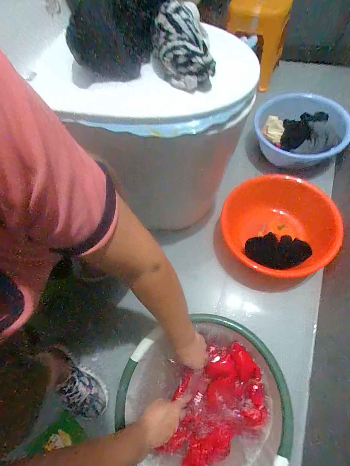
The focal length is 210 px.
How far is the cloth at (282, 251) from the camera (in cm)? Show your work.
Endpoints: (245, 242), (311, 255)
Real span ~ 21.3 cm
Span in the image = sqrt((311 - 245)**2 + (255 - 242)**2) = 67 px
Distance = focal length * real span / span in the image = 210 * 21.3 / 67 = 66.8 cm
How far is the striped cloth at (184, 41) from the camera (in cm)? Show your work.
Endpoints: (166, 1), (193, 92)
Real span ~ 17.3 cm
Span in the image = sqrt((193 - 166)**2 + (92 - 1)**2) = 95 px
Distance = focal length * real span / span in the image = 210 * 17.3 / 95 = 38.2 cm
